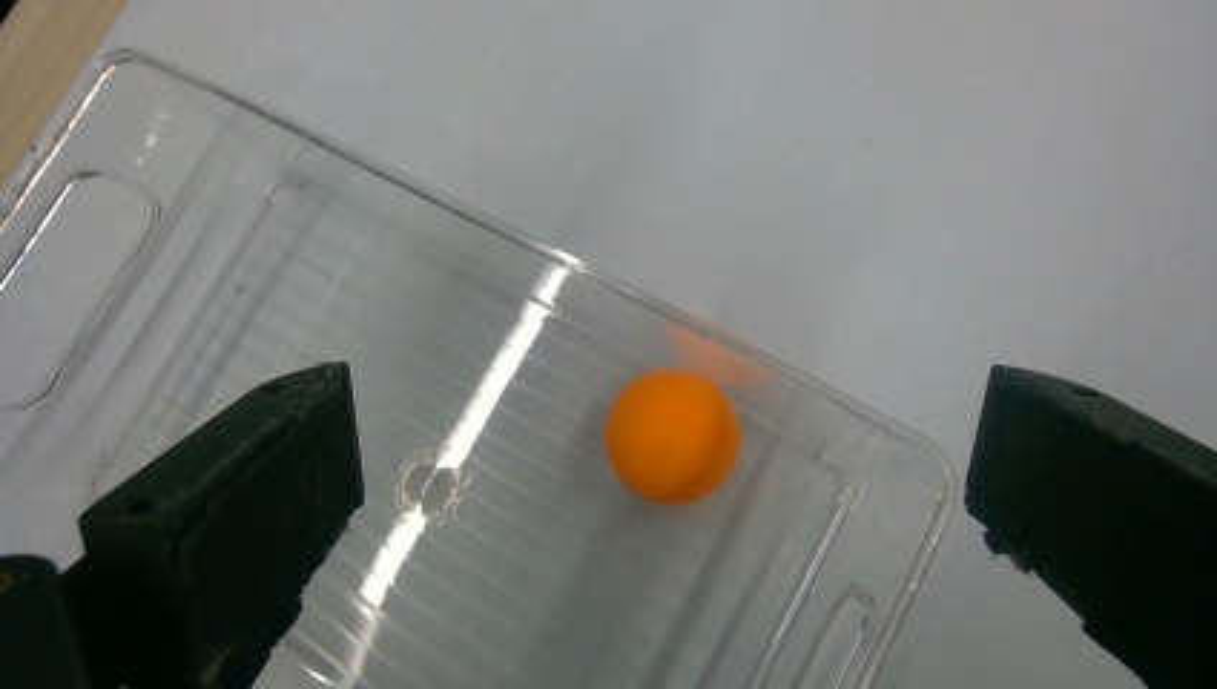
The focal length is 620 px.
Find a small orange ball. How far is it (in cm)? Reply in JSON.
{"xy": [673, 423], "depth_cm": 17.0}
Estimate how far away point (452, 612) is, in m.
0.209
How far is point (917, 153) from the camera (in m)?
0.215
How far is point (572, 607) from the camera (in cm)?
20.4
